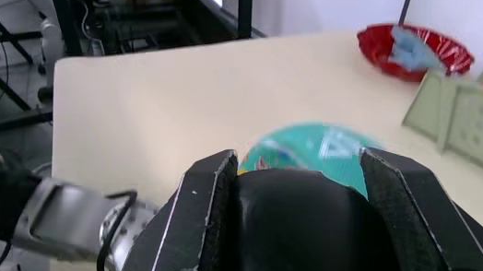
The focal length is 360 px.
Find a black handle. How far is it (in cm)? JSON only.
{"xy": [305, 260], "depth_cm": 6.7}
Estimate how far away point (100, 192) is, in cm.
44.3
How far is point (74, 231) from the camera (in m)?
0.296
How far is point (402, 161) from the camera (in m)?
0.080
